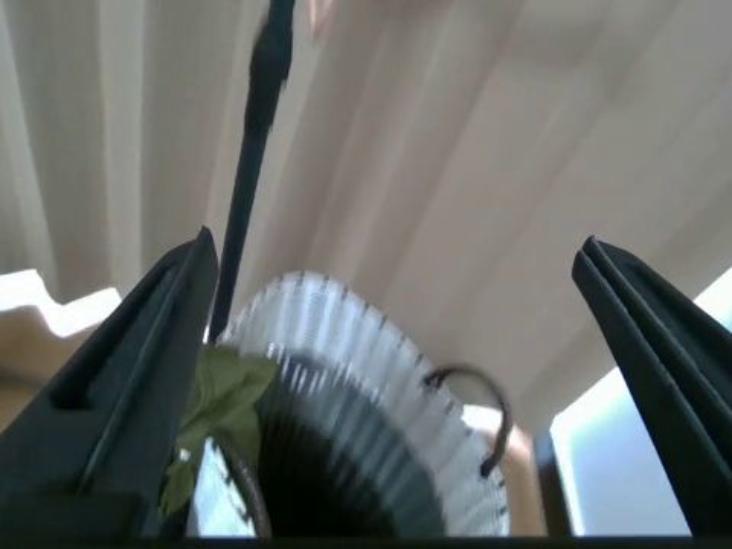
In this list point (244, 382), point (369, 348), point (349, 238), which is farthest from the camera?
point (349, 238)

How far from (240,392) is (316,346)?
268 mm

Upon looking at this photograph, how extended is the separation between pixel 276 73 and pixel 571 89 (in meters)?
0.477

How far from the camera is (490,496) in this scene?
0.566 m

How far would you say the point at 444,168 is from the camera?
0.775m

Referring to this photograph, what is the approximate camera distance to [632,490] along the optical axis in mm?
865

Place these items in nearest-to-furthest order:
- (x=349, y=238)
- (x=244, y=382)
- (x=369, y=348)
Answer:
(x=244, y=382), (x=369, y=348), (x=349, y=238)

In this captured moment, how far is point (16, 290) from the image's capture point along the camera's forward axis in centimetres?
96.3

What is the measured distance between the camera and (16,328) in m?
0.916

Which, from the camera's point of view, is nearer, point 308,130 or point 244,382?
point 244,382

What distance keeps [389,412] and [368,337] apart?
0.117 m

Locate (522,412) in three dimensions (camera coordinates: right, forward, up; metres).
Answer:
(0.354, 1.128, -0.314)

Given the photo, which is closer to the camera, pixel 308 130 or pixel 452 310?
pixel 308 130

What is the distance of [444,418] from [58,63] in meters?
0.681

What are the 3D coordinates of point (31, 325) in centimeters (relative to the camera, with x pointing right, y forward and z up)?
(-63.4, 92.9, -9.7)

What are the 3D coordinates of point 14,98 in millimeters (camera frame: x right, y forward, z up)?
(-495, 689, 248)

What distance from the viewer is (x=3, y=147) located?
30.36 inches

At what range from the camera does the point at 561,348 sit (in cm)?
104.8

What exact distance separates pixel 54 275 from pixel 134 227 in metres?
0.201

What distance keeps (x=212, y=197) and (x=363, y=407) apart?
0.411m

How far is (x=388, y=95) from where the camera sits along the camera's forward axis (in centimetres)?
68.9

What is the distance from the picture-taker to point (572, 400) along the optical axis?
1.031 metres

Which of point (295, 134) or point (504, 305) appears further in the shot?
point (504, 305)
